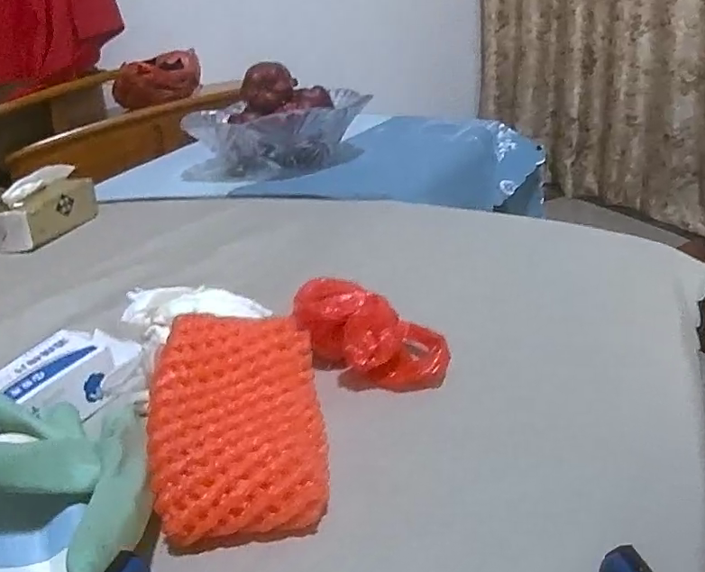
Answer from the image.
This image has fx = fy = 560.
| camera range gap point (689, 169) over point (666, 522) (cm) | 162.7 |
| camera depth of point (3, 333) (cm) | 39.3 |
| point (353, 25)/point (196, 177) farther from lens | point (353, 25) |
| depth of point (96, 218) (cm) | 66.5 |
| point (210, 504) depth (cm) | 18.5 |
